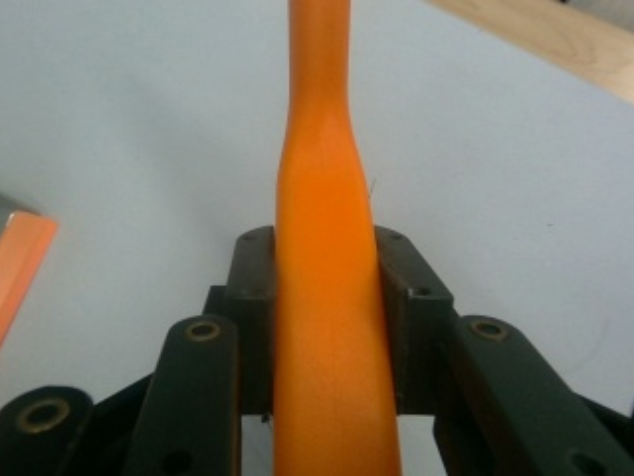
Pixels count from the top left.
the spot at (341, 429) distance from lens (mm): 71
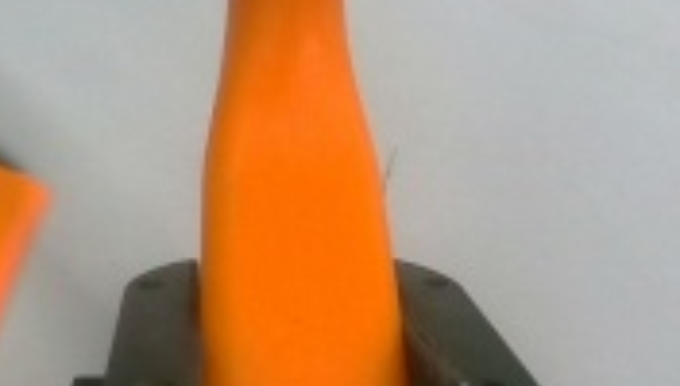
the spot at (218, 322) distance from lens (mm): 89
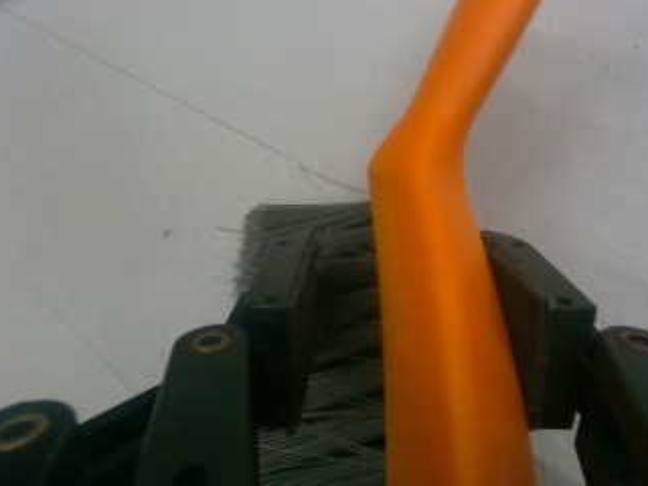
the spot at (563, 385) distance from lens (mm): 70
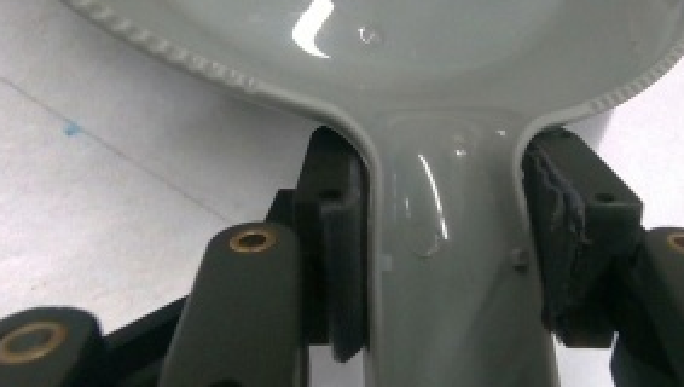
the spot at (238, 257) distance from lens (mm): 77
